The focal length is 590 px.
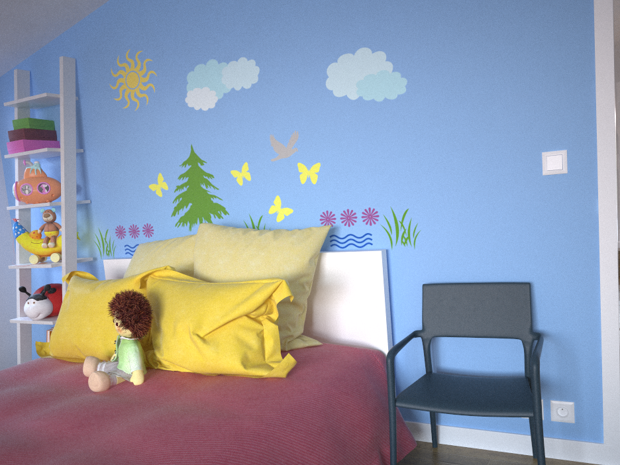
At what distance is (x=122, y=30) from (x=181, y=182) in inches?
31.6

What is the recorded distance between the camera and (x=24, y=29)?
2.97 m

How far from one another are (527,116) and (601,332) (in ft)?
2.61

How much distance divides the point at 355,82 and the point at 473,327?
1.07 meters

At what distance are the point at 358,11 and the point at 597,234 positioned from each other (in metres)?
1.22

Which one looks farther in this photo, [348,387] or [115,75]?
[115,75]

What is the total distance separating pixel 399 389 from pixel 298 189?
0.95 meters

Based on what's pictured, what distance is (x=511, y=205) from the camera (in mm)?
2150

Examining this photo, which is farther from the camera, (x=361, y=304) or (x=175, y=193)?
(x=175, y=193)

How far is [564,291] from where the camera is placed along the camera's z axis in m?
2.09

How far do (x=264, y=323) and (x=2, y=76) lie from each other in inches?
95.5

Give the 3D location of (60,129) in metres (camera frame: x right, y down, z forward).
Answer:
(-1.27, -0.52, 3.00)

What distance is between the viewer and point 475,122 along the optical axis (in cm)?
219

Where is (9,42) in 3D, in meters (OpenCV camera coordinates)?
(-1.54, -0.97, 3.05)

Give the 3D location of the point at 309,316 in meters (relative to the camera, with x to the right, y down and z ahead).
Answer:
(0.00, 0.36, 2.49)

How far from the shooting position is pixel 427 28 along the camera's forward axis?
224cm

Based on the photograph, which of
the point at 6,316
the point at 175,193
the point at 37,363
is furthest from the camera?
the point at 6,316

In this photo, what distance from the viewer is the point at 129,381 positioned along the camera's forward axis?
195cm

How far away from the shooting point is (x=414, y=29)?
226 centimetres

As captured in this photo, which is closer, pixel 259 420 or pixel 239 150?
pixel 259 420

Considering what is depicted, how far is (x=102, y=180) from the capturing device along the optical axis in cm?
310

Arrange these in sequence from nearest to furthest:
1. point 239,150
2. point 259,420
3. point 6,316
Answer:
1. point 259,420
2. point 239,150
3. point 6,316

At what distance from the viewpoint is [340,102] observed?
2424 mm
